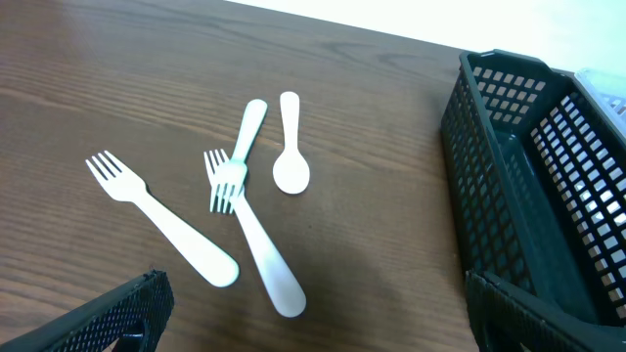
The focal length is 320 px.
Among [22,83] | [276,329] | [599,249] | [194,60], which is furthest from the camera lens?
[194,60]

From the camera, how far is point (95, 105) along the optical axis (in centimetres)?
32.5

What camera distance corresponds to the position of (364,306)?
226 millimetres

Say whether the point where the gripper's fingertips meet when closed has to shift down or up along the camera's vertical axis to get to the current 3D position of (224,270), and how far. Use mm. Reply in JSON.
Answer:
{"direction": "down", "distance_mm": 33}

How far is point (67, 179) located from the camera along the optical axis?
0.856ft

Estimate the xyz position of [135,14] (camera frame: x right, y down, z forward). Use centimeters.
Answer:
(-26.9, -24.3, 47.0)

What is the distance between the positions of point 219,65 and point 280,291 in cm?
30.9

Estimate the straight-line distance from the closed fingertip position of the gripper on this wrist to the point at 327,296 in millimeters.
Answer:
142

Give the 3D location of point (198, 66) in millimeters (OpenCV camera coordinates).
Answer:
(-148, -139, 400)

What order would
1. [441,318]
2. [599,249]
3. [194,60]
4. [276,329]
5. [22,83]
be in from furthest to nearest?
1. [194,60]
2. [22,83]
3. [599,249]
4. [441,318]
5. [276,329]

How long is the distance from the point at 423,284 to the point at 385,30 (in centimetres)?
46.2

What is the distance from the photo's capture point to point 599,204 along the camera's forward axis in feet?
0.868

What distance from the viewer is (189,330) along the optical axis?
0.199 meters

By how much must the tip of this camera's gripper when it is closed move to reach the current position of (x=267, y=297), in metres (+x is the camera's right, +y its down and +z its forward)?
(-0.032, 0.051, 0.125)

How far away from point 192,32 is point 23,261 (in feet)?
1.183

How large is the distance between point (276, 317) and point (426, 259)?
13.0cm

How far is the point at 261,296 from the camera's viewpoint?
8.68 inches

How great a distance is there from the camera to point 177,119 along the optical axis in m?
0.329

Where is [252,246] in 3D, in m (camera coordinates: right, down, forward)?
(-0.047, 0.053, 0.240)

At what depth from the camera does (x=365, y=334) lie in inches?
8.40

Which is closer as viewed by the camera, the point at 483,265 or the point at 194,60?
the point at 483,265

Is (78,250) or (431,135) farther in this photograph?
(431,135)

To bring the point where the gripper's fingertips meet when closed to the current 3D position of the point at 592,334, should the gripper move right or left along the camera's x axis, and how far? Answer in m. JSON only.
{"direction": "right", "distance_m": 0.052}

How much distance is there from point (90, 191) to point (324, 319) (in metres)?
0.212

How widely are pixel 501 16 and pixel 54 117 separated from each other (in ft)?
2.077

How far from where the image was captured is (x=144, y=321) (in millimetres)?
82

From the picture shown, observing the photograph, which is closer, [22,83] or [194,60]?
[22,83]
